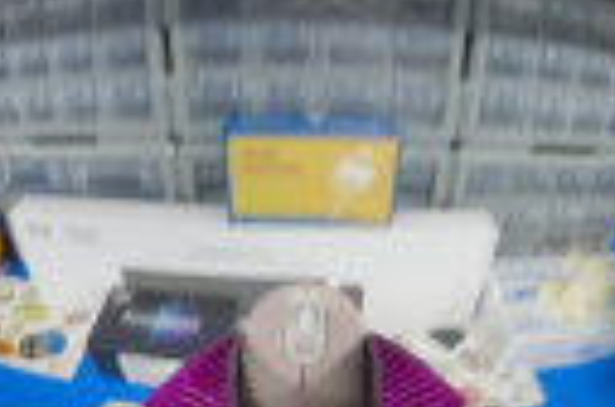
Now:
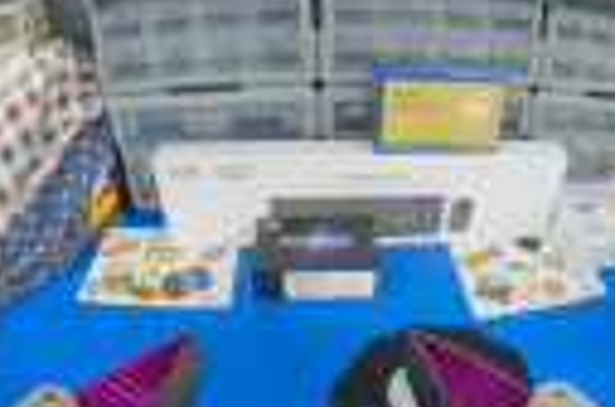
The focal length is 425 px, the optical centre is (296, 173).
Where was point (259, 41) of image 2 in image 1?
[110, 87]
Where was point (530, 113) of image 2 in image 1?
[450, 175]
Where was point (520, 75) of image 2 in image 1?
[434, 125]
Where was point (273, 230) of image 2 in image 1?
[122, 303]
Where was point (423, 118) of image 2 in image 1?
[284, 184]
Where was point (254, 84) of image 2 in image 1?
[109, 137]
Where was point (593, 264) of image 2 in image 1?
[529, 364]
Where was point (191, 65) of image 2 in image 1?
[51, 113]
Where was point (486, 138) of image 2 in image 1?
[375, 208]
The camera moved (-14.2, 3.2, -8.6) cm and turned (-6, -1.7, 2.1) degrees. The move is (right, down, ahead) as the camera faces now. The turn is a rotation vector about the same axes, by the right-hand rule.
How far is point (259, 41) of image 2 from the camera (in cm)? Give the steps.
Match in image 1: (110, 87)
Lens distortion: too large to triangulate
Depth by eye ~ 49.1 cm
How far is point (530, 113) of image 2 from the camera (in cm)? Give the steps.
Match in image 1: (450, 175)
Lens distortion: too large to triangulate
Depth by eye ~ 51.3 cm
